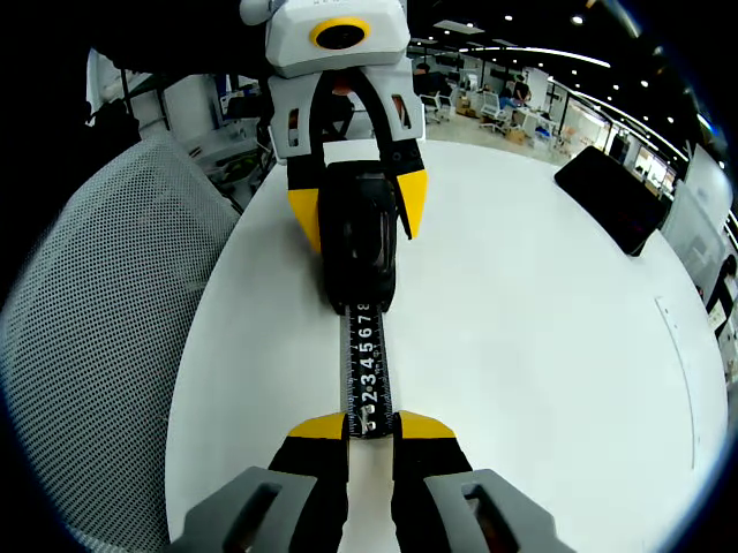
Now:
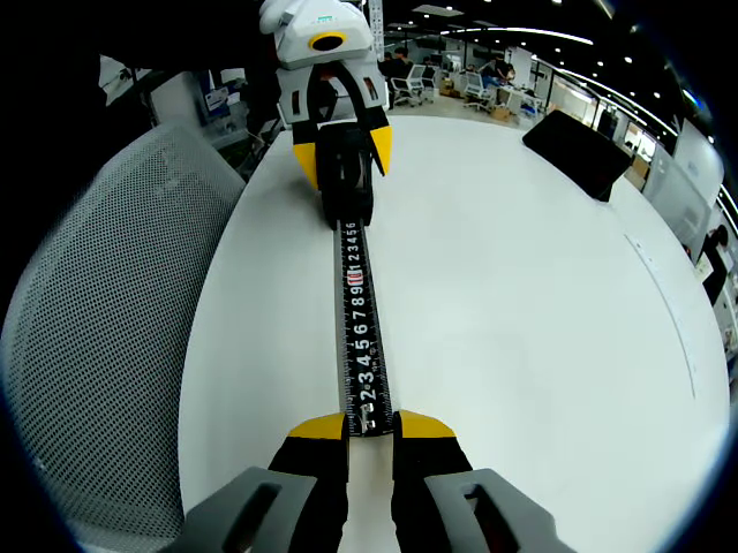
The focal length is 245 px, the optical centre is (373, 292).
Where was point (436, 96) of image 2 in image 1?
[452, 114]
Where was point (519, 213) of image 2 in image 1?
[561, 291]
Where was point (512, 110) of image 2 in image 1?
[527, 132]
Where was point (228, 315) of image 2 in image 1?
[208, 412]
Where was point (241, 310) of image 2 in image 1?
[222, 410]
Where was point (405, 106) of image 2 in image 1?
hidden
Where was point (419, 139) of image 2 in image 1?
[444, 175]
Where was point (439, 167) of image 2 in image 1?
[471, 219]
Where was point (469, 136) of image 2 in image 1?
[501, 173]
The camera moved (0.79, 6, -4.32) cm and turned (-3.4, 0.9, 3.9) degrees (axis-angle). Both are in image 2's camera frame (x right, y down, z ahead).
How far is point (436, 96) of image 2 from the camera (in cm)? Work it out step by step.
In image 1: (452, 114)
Lens distortion: too large to triangulate
Estimated depth ≈ 331.4 cm
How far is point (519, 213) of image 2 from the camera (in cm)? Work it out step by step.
In image 1: (561, 291)
Lens distortion: too large to triangulate
Estimated depth ≈ 21.1 cm
